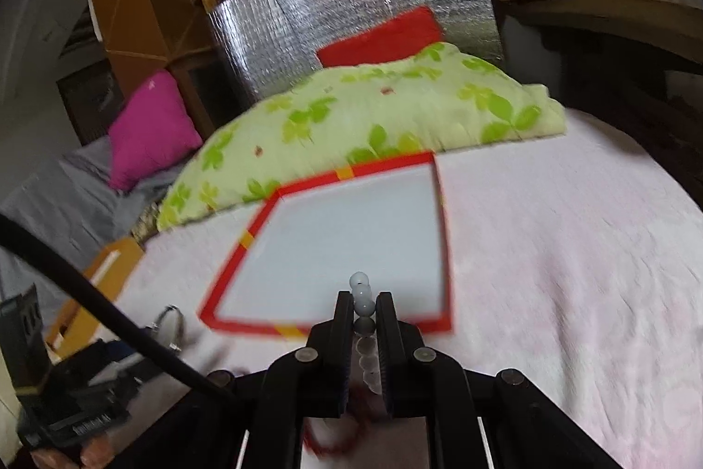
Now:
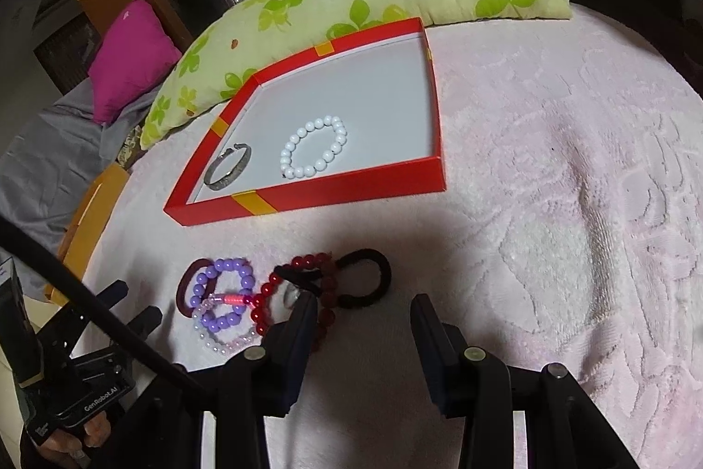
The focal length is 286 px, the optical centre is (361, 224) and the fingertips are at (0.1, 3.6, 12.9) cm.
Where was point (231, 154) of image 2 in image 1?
[258, 270]
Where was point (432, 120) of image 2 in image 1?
[443, 268]
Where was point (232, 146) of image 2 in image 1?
[258, 261]
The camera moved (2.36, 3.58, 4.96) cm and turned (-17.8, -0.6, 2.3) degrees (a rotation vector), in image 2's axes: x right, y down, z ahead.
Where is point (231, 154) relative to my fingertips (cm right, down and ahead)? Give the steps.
In image 1: (258, 270)
Lens distortion: too large to triangulate
Depth ≈ 29.7 cm
Right of the camera ≈ -14.9 cm
Down from the camera ≈ -8.0 cm
From the fingertips = (right, down, depth) − fingertips = (-14.9, -8.0, 29.7) − (0.1, 3.6, 12.9) = (-15.0, -11.6, 16.8) cm
Would closing now pinch that exact spot? no
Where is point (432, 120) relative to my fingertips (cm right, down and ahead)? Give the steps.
In image 1: (443, 268)
Lens distortion: too large to triangulate
Depth ≈ 20.8 cm
Right of the camera ≈ 5.5 cm
Down from the camera ≈ -8.1 cm
From the fingertips = (right, down, depth) − fingertips = (5.5, -8.1, 20.8) − (0.1, 3.6, 12.9) = (5.4, -11.7, 7.9) cm
Would closing now pinch that exact spot? no
